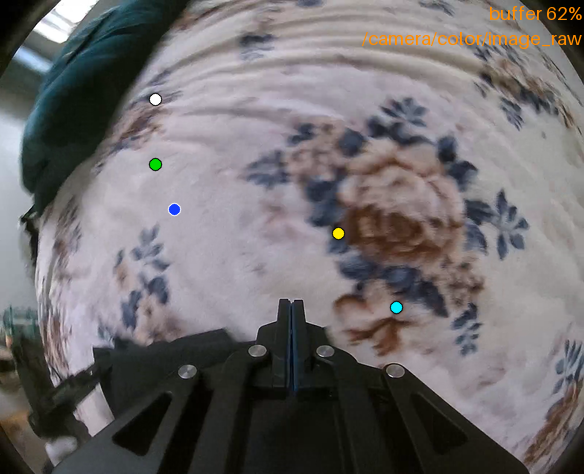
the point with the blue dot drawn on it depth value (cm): 21.3
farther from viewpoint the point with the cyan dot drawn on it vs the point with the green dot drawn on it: point with the green dot drawn on it
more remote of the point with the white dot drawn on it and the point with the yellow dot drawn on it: point with the white dot drawn on it
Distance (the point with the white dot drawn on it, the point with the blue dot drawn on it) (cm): 23.3
